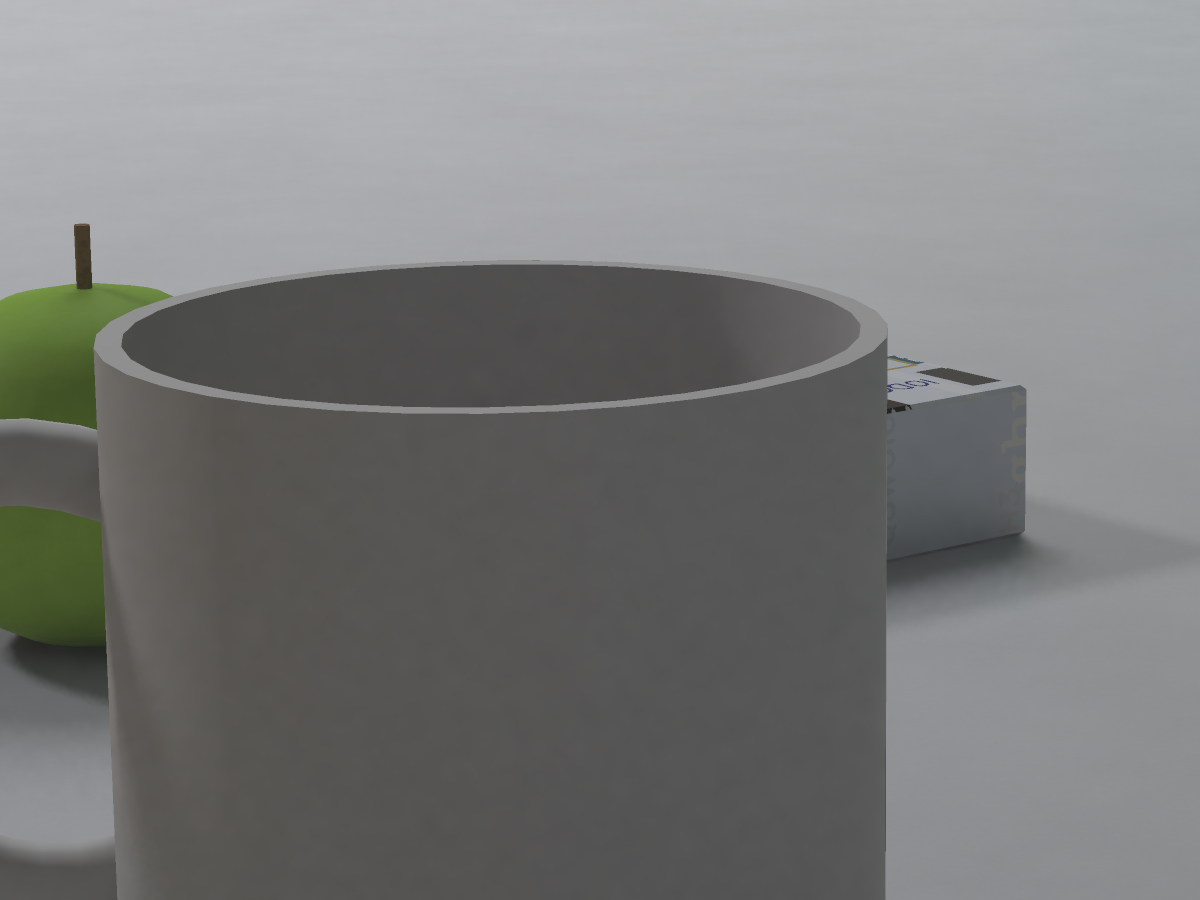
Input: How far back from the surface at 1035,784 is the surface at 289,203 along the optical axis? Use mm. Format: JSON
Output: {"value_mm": 508}
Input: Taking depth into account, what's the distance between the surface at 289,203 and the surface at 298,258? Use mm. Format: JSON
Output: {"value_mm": 87}
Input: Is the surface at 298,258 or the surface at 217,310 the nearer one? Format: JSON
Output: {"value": "surface at 217,310"}
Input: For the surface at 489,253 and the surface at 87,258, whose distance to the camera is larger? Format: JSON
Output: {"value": "surface at 489,253"}
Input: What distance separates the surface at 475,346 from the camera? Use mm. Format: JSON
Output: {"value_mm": 476}
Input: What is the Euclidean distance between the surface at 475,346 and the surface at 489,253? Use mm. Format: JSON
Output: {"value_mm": 498}
